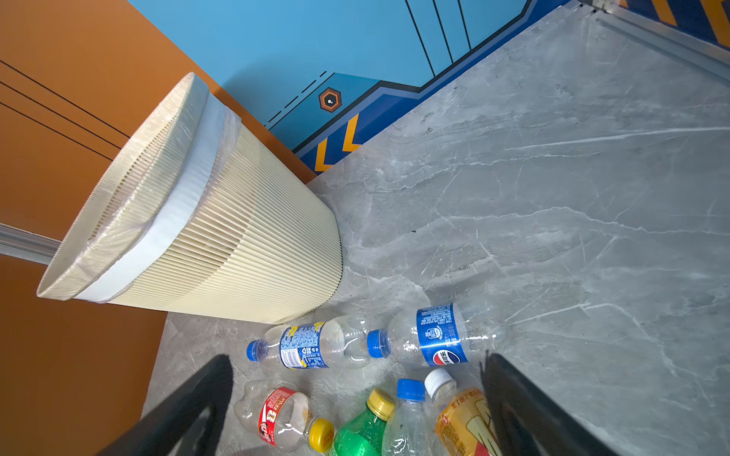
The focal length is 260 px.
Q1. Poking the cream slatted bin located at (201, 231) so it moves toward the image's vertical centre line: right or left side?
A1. Left

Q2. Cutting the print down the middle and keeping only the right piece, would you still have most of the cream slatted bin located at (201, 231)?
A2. No

